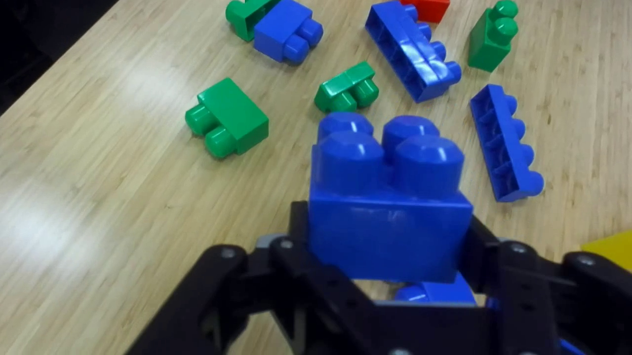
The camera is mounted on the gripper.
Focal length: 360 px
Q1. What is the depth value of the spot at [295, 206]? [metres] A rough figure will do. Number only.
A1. 0.15

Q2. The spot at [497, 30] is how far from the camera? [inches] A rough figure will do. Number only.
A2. 16

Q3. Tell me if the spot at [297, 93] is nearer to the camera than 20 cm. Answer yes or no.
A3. No

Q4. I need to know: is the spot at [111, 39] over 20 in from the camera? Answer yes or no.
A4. No

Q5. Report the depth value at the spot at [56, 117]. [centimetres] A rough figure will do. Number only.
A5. 34

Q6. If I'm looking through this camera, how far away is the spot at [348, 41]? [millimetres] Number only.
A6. 421

